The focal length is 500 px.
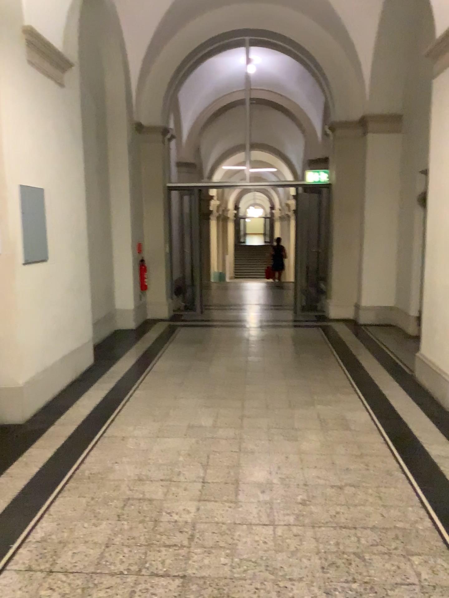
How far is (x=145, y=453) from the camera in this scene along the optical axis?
330 cm

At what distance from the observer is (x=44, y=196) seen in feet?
13.8

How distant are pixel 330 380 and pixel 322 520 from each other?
2.31 m

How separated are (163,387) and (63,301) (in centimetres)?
125

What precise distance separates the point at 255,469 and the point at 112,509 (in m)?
0.90

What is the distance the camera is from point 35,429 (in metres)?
3.68

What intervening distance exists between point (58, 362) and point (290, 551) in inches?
115

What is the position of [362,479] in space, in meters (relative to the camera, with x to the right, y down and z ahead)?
(0.82, 1.11, 2.94)

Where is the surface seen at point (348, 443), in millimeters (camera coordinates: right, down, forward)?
(857, 1040, 3402)

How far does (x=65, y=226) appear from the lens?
4.72 meters

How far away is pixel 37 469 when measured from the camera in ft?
10.1

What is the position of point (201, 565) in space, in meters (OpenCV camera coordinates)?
(-0.10, 1.22, 2.21)

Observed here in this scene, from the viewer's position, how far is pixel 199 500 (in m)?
2.74

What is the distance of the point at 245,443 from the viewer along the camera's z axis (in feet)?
11.3

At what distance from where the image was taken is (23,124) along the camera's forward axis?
3.80m

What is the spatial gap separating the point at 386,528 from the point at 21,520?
1.85m

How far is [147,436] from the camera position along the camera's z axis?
355 centimetres

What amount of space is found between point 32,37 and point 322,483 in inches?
155
